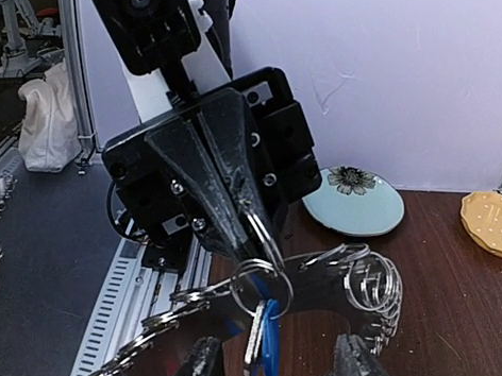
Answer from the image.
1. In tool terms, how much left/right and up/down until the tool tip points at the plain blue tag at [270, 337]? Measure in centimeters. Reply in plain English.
To line the gripper up with the plain blue tag at [270, 337], it should move 0.2 cm to the left and 0.4 cm up.
